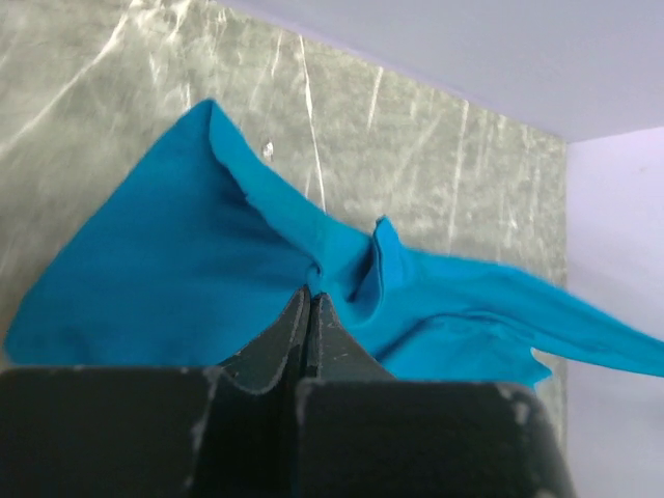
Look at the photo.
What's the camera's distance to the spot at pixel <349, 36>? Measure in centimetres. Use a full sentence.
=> The camera is separated from the spot at pixel <349, 36> by 32.4 centimetres.
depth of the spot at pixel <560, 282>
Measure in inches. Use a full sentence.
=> The z-distance from the camera to the spot at pixel <560, 282> is 26.5 inches.
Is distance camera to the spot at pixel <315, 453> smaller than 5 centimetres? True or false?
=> true
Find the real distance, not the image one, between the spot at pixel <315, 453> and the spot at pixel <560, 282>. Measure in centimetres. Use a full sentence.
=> The Euclidean distance from the spot at pixel <315, 453> to the spot at pixel <560, 282> measures 75.1 centimetres.
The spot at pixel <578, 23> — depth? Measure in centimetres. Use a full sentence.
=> The spot at pixel <578, 23> has a depth from the camera of 31.4 centimetres.
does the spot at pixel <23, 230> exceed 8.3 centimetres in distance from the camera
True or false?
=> true
